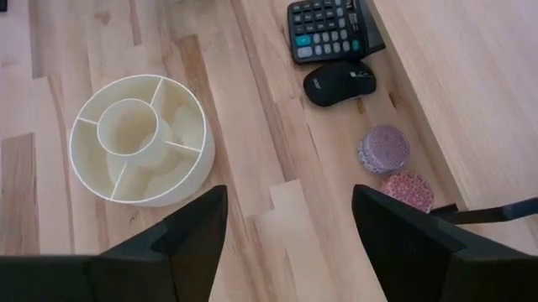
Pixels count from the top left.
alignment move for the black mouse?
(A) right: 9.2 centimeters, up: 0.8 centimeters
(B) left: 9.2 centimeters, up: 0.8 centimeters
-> A
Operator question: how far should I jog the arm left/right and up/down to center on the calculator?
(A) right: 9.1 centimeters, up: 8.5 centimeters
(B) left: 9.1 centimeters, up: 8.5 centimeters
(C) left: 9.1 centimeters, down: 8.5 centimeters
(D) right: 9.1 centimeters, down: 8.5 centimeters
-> A
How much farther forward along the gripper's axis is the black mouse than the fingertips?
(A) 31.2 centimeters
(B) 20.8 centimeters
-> A
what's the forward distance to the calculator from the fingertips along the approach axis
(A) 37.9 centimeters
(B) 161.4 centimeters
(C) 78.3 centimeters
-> A
